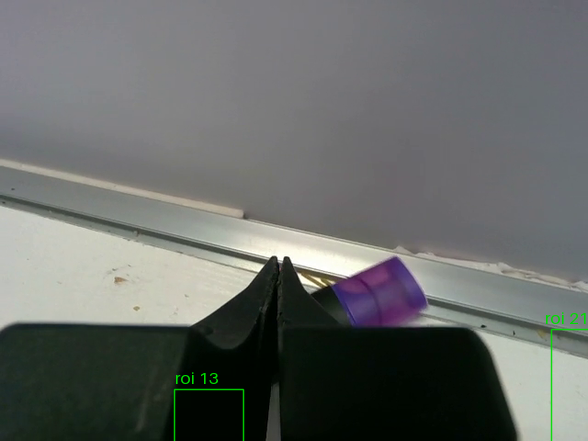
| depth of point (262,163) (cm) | 17.9 |
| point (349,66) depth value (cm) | 12.9 |
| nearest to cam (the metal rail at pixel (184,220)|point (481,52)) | point (481,52) |
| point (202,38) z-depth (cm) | 13.7 |
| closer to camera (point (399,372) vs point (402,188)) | point (399,372) |
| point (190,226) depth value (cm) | 21.0 |
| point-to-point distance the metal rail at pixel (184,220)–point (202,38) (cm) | 10.6 |
